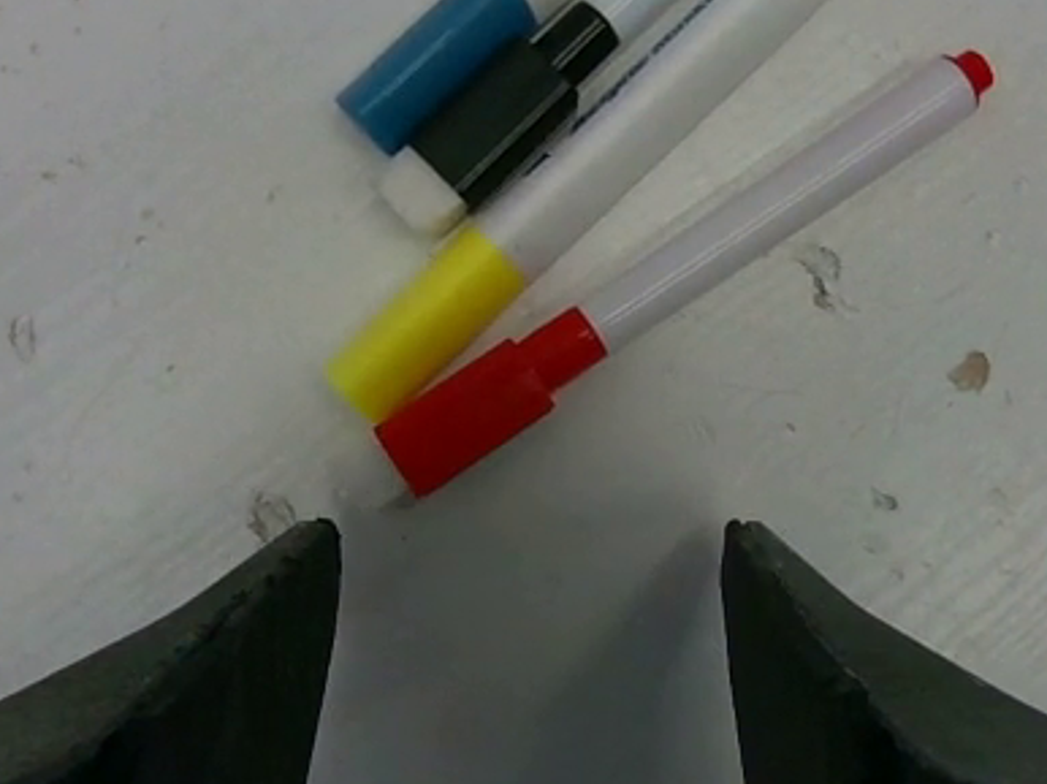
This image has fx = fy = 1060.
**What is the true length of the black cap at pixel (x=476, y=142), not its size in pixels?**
3 centimeters

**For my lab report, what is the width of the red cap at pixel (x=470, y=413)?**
1 centimeter

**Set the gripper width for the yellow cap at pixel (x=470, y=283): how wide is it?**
1 centimeter

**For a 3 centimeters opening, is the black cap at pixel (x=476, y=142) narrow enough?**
Yes

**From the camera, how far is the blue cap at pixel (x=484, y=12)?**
15 centimeters

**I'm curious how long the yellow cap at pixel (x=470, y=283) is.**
3 centimeters

